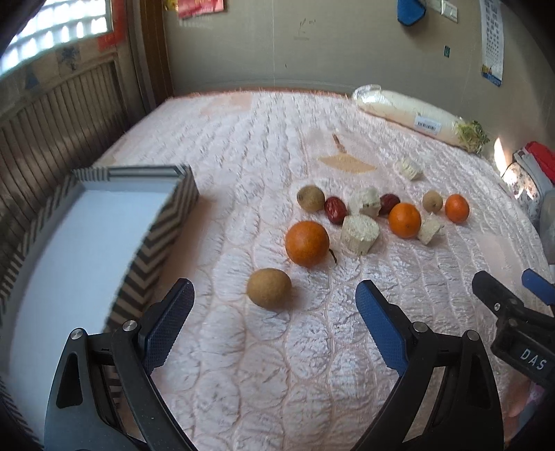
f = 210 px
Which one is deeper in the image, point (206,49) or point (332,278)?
point (206,49)
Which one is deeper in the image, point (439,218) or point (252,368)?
point (439,218)
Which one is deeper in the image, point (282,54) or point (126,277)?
point (282,54)
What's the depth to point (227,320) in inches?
5.1
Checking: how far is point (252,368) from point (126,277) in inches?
3.8
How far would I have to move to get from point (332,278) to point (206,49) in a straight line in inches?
30.5
